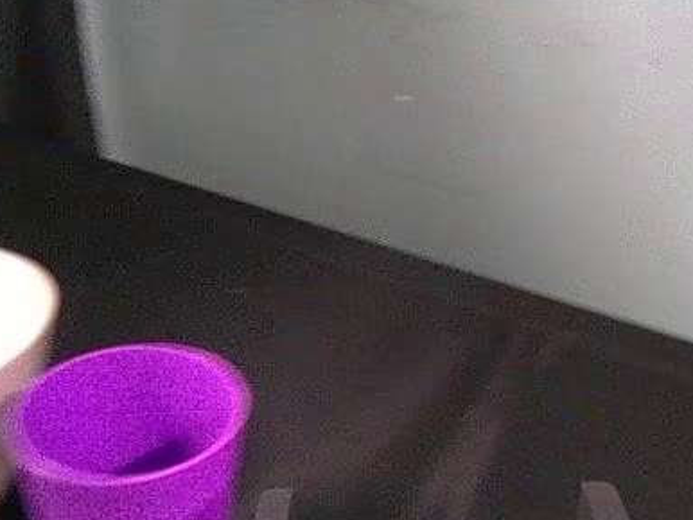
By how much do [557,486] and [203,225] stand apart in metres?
0.321

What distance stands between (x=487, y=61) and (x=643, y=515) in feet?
1.754

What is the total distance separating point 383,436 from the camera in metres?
0.334

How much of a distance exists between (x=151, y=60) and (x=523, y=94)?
0.517 m

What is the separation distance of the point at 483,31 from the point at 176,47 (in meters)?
0.424

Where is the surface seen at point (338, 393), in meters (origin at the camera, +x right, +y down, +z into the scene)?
(-0.004, 0.068, 0.362)

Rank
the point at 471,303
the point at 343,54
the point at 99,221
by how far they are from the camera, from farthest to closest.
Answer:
1. the point at 343,54
2. the point at 99,221
3. the point at 471,303

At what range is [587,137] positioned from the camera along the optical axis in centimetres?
70.1

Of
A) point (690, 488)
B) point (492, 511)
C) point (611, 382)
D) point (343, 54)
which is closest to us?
point (492, 511)

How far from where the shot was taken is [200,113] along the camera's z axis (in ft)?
3.132

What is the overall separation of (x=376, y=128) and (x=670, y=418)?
1.763ft

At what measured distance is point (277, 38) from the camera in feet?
2.790

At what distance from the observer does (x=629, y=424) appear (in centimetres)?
35.3

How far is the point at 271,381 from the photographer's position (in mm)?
369

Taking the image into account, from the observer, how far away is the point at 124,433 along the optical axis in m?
0.246

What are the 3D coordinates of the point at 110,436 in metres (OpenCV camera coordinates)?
(-0.079, 0.059, 0.243)

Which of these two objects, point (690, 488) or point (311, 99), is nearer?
point (690, 488)

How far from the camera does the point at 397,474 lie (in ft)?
1.026

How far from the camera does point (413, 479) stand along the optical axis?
310 millimetres

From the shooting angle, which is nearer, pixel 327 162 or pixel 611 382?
pixel 611 382

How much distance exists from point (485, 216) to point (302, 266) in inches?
14.34

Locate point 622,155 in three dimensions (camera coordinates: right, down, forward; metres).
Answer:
(0.275, -0.105, 0.689)
